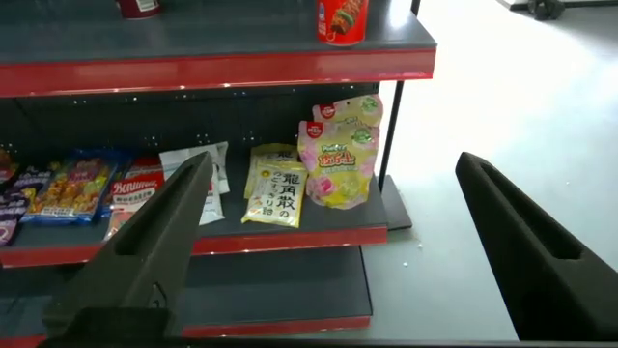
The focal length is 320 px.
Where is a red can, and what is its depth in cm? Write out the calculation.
Location: (342, 14)
Opposite edges: (318, 22), (365, 22)
Span in pixels = 365 - 318 = 47 px
Physical span ≈ 6.0 cm
Distance = focal length × physical span / span in pixels = 320 × 6.0 / 47 = 40.9 cm
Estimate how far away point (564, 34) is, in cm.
257.4
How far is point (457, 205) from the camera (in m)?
1.43
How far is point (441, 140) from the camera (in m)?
1.76
